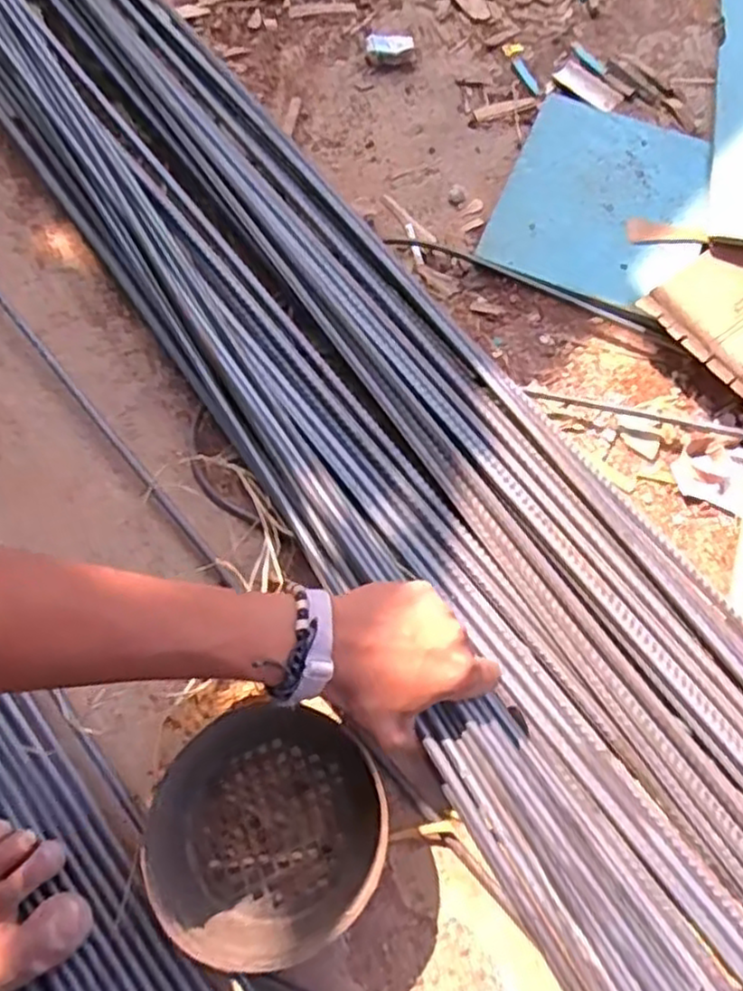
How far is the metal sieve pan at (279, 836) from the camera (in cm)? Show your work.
Opposite edges: (264, 700), (264, 974)
True span ≈ 17.6 cm
Span in pixels = 974 − 700 = 274 px
Focal length ≈ 710 px
Distance = focal length × true span / span in pixels = 710 × 17.6 / 274 = 45.6 cm
